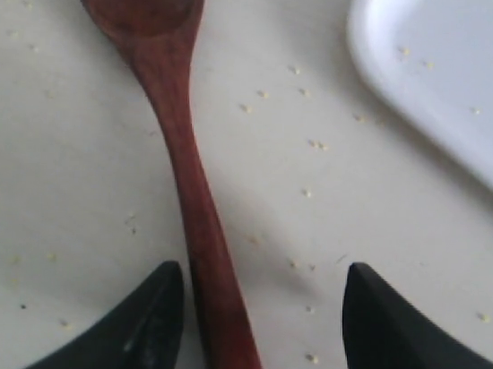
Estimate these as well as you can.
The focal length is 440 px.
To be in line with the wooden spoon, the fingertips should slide 37 mm to the left.
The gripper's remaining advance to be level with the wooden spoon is 48 mm.
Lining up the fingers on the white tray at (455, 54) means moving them 68 mm to the right and 57 mm up.
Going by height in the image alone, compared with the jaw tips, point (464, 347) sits lower.
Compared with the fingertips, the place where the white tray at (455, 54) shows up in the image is higher.
